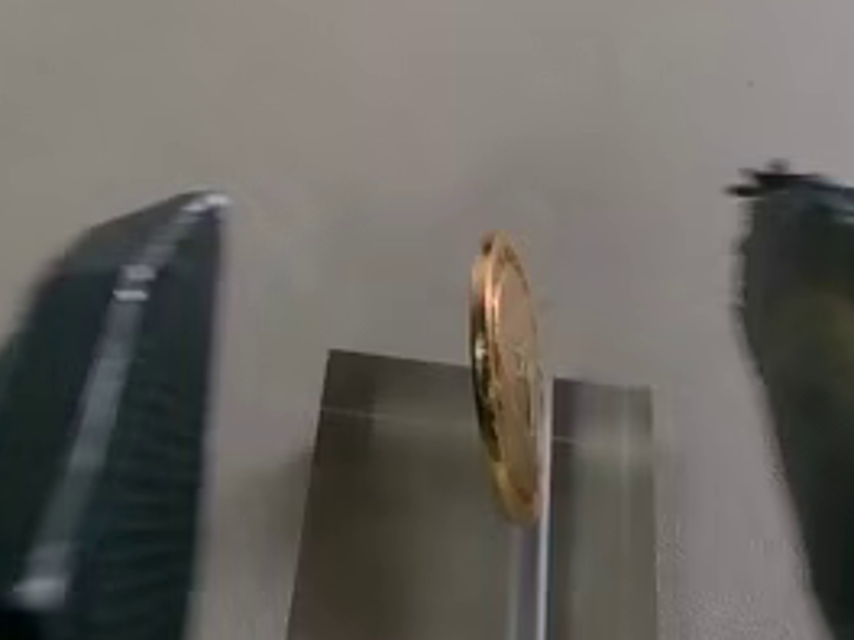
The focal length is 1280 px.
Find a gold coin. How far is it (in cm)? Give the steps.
Position in the image: (499, 295)
Edges: (495, 234), (517, 520)
Size in pixels = √((517 - 495)² + (520 - 234)²) = 287 px
True size ≈ 2.4 cm
Depth = focal length × true size / size in pixels = 1280 × 2.4 / 287 = 10.7 cm
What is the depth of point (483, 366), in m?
0.10
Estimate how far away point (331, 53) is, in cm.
15.7
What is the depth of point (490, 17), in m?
0.16
